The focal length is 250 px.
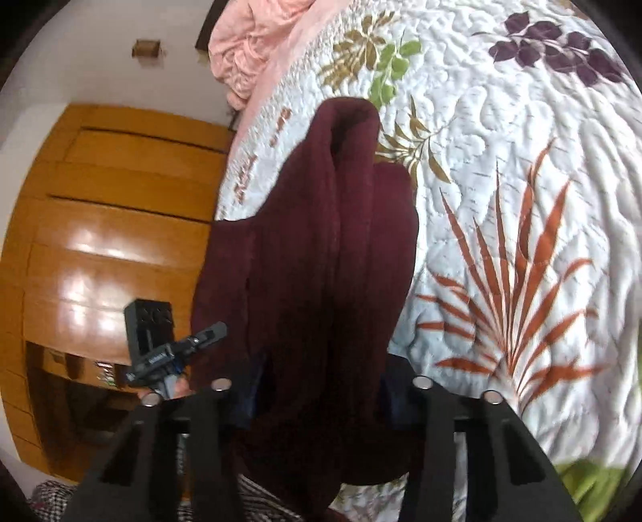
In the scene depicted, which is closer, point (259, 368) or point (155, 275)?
point (259, 368)

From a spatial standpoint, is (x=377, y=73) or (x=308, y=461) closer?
(x=308, y=461)

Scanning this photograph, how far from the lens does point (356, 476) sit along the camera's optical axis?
0.330 ft

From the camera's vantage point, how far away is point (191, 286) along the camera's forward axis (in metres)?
1.706

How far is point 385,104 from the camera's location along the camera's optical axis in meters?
0.148

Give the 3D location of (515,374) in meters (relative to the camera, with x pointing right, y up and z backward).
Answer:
(0.073, -0.037, -0.065)

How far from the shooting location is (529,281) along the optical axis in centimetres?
6.7

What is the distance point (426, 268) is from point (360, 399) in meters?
0.069

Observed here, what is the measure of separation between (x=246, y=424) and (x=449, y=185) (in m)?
0.131

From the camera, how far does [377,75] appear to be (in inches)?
6.25

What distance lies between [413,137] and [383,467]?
0.185 metres

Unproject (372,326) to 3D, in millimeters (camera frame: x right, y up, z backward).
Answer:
(23, -23, -106)

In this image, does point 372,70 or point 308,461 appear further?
point 372,70

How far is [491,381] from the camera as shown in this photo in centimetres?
7.3

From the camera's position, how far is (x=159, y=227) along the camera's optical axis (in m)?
1.616

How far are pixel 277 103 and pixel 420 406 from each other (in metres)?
0.527

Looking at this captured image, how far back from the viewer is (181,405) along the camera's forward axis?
0.068 metres
